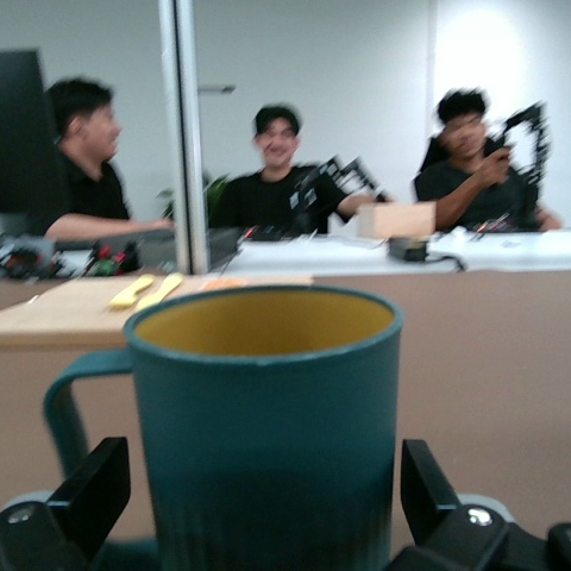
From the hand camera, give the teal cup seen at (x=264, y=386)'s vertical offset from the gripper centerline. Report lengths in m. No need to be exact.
0.05 up
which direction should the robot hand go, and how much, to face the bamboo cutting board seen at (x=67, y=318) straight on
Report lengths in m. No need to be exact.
0.21 to the left; 0.01 up
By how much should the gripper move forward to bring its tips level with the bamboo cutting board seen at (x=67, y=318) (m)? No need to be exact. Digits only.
0.28
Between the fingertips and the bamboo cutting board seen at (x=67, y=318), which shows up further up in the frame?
the bamboo cutting board seen at (x=67, y=318)
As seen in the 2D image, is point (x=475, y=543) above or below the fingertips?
below
